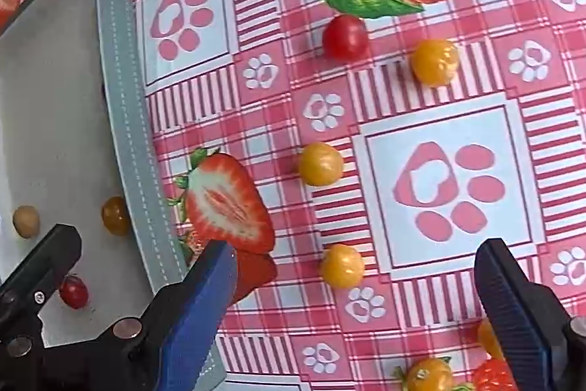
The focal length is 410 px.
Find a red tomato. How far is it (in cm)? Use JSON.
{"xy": [344, 38], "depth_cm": 17.5}
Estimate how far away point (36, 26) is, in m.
0.253
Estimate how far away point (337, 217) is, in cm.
19.1
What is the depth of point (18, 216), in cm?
23.0
